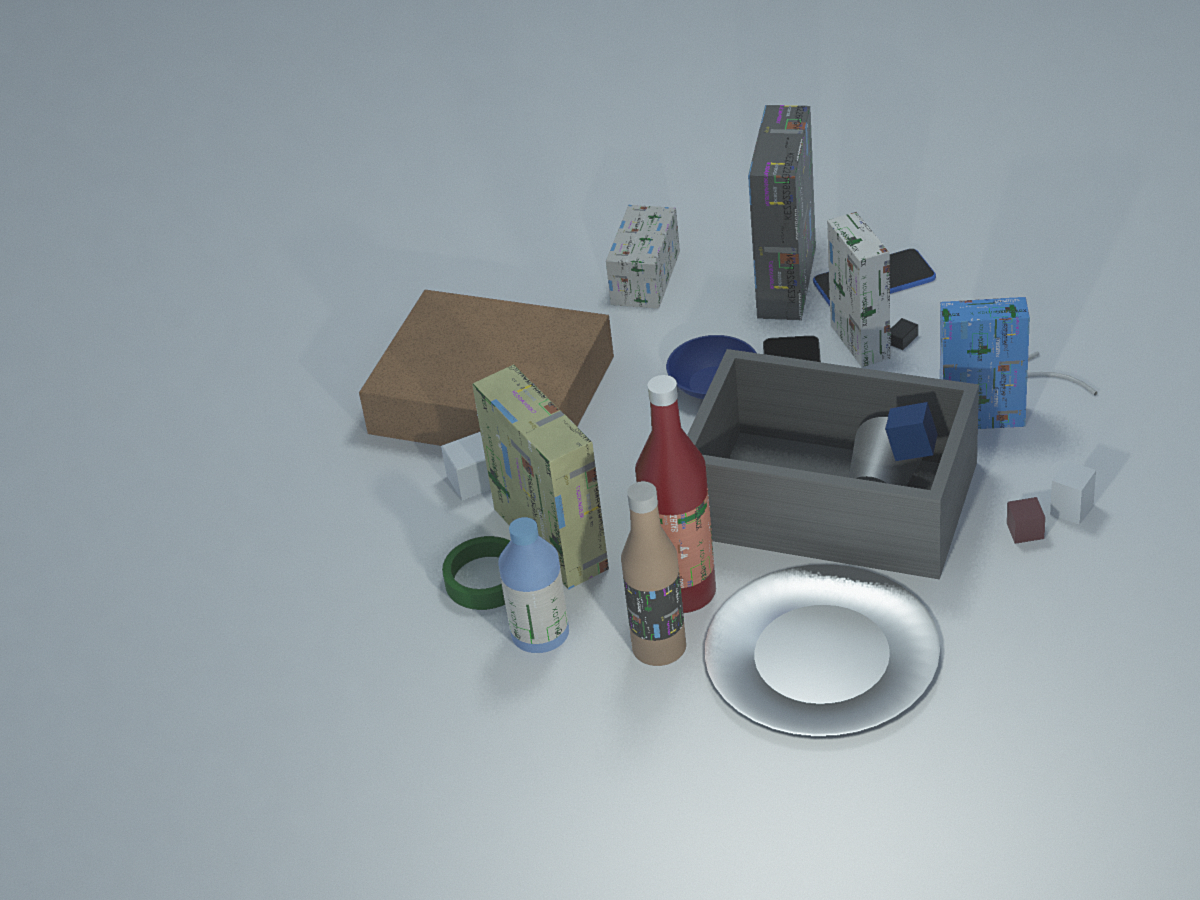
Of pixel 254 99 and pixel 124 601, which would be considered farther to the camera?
pixel 254 99

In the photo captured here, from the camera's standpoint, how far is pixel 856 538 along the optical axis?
2.45 meters

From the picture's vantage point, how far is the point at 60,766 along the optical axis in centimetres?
236.8

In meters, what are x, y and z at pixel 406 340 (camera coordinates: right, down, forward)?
(-0.243, -0.137, 2.757)

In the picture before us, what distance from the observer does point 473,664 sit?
7.949 feet

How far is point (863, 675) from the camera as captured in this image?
2.35 m

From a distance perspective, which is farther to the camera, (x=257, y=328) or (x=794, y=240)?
(x=257, y=328)

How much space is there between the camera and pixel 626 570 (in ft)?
7.60

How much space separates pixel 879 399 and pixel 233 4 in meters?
1.53

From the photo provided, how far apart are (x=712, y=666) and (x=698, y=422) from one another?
11.79 inches

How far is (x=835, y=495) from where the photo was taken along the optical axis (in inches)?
95.25

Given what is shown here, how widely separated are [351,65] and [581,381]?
37.22 inches

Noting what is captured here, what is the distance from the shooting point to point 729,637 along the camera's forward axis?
2.40 metres

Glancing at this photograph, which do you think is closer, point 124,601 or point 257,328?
point 124,601

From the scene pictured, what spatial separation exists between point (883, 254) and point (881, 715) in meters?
0.62

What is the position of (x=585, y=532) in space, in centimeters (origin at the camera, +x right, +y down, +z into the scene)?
(-1.6, 9.2, 245.8)

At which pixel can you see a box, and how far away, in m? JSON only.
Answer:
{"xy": [782, 211], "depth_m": 2.713}

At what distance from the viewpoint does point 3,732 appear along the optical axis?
7.920 feet
